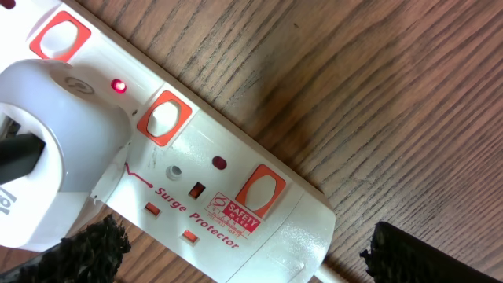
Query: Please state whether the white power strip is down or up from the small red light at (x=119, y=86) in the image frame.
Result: down
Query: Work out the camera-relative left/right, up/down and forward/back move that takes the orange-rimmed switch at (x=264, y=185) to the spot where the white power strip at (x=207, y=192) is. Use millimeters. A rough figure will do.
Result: 26 left / 3 down / 0 back
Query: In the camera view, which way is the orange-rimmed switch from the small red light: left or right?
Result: right
